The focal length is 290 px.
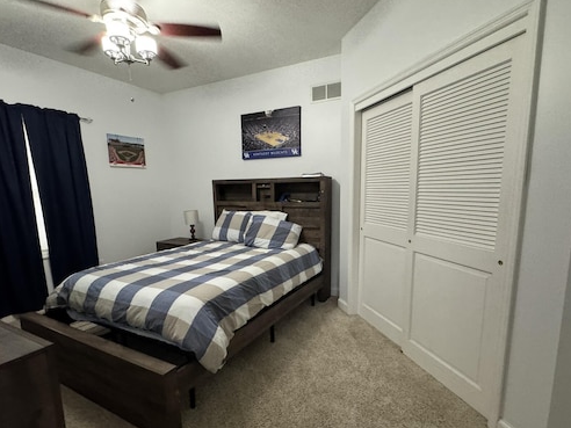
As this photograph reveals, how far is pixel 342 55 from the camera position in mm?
2872

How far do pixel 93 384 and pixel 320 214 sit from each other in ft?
7.48

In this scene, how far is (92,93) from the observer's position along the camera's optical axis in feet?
11.7

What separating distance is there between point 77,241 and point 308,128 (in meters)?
2.92

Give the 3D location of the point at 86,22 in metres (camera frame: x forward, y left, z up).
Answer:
(2.61, 1.67, 1.59)

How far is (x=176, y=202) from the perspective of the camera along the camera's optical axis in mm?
4495

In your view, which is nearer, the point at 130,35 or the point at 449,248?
the point at 449,248

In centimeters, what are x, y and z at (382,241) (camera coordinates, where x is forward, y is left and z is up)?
(243, -82, -25)

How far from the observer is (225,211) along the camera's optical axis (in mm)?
3589

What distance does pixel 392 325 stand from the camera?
228cm

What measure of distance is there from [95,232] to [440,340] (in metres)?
3.74

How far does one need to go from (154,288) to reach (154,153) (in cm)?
305

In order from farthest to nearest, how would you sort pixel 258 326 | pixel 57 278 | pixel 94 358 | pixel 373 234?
1. pixel 57 278
2. pixel 373 234
3. pixel 258 326
4. pixel 94 358

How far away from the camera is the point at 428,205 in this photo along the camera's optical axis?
191cm

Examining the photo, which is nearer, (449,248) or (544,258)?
(544,258)

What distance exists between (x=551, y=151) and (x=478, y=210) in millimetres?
432

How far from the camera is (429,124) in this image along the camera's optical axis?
75.0 inches

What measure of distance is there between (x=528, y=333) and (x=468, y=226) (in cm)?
59

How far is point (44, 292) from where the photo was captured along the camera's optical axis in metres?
3.00

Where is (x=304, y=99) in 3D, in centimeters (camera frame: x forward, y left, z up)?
(347, -22, 130)

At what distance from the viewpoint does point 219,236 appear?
342 cm

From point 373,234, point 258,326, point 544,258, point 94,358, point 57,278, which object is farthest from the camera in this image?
point 57,278

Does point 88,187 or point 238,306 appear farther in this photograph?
point 88,187
